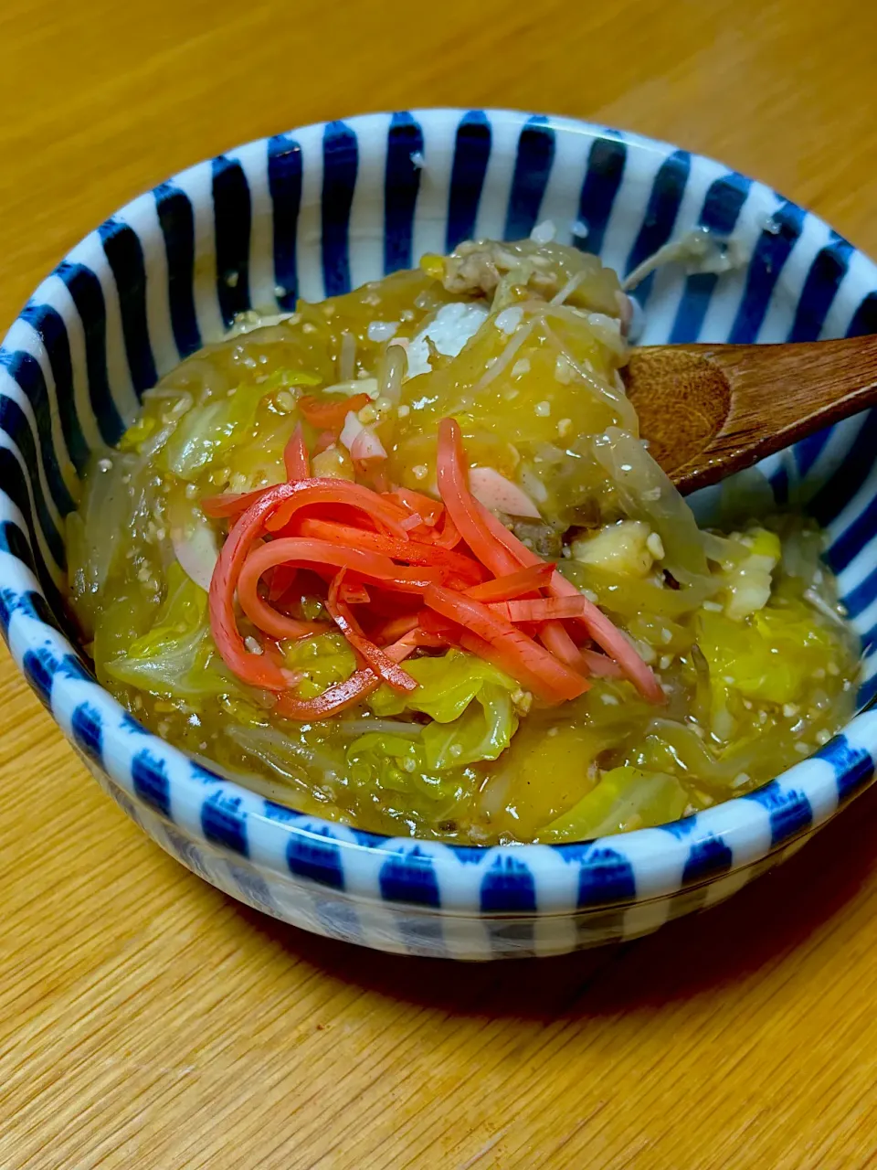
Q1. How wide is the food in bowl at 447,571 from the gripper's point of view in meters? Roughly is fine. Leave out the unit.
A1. 0.13

